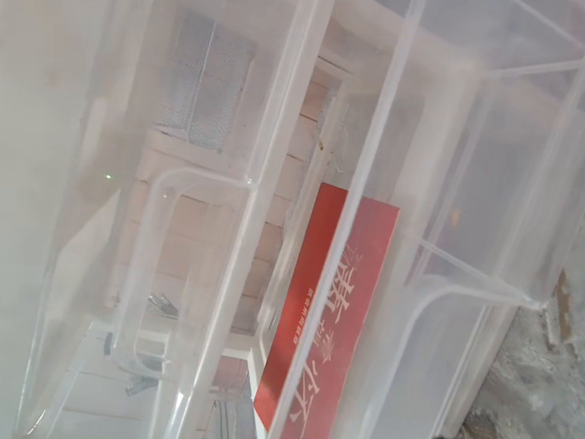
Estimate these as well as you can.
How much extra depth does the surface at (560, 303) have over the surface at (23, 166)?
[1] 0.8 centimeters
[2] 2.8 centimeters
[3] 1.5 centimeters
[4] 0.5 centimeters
2
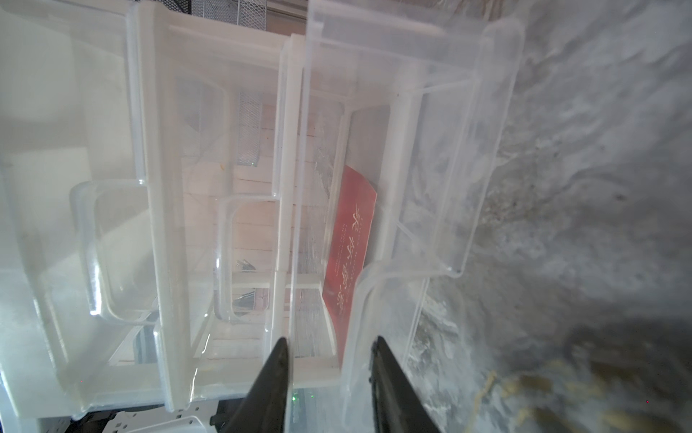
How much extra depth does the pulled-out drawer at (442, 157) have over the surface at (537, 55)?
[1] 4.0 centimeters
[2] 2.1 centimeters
1
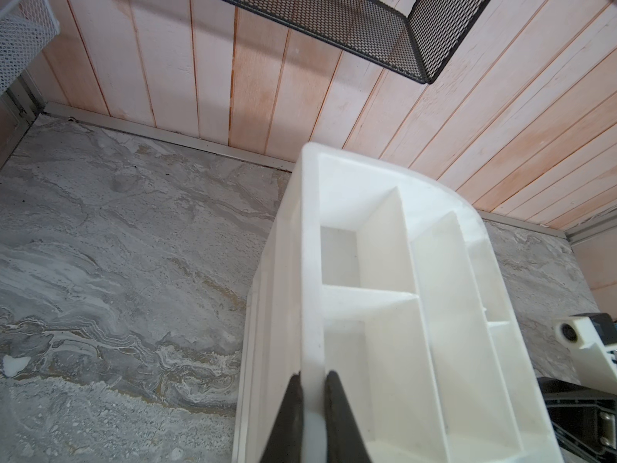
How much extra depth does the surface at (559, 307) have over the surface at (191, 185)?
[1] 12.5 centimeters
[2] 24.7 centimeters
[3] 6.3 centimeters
1
